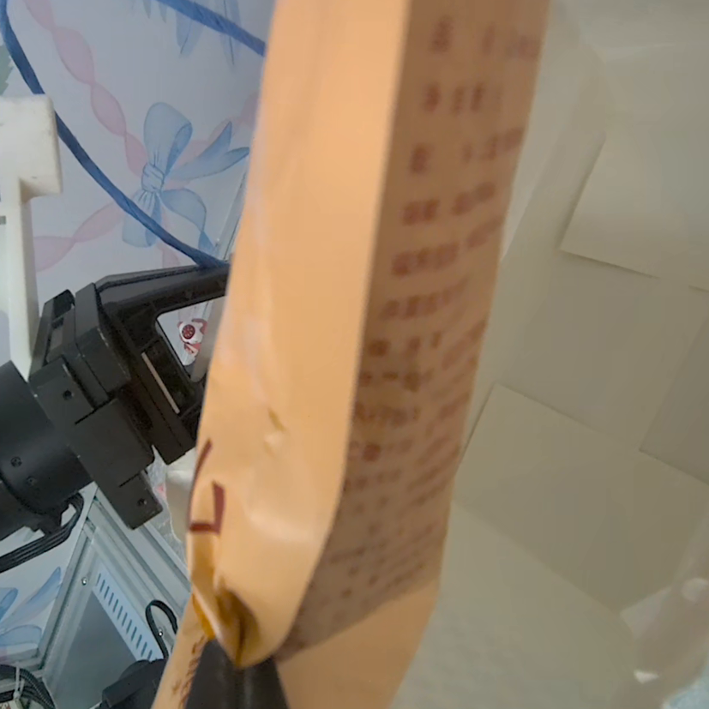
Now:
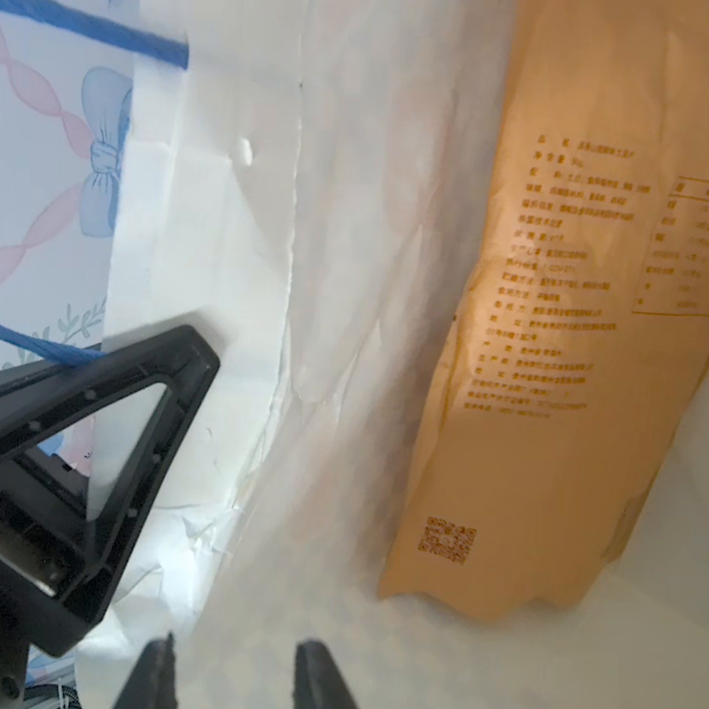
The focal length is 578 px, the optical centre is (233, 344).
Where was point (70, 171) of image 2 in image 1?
[123, 184]
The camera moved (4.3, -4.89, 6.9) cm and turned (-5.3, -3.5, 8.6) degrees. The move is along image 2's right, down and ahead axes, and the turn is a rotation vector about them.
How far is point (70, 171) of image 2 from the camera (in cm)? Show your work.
In image 1: (123, 184)
Lens distortion: small, but non-square pixels can throw off triangulation
Depth by eye ≈ 52.5 cm
